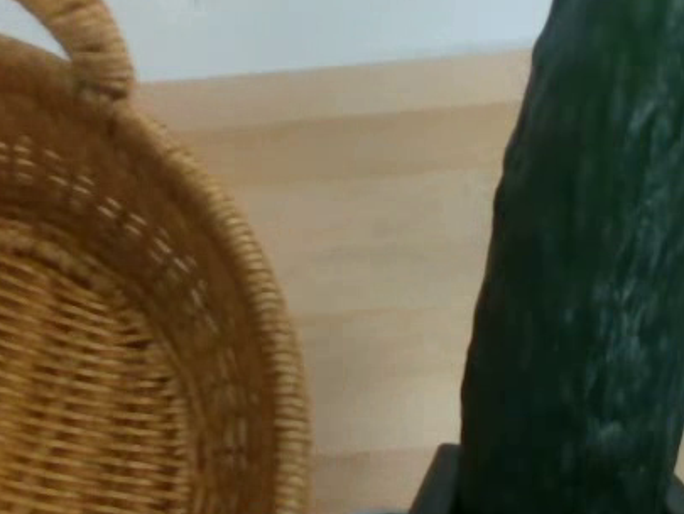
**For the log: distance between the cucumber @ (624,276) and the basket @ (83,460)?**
24.4 cm

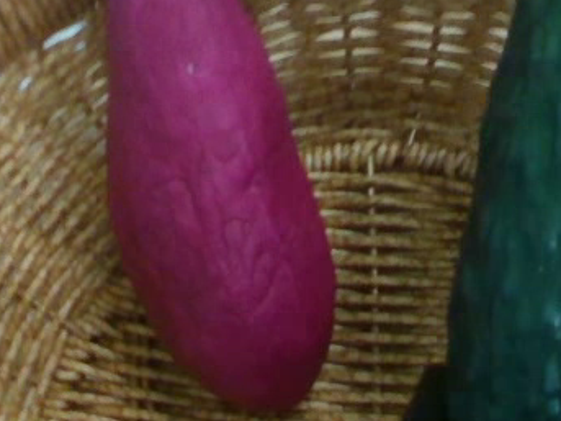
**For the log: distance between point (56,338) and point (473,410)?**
15.2 cm

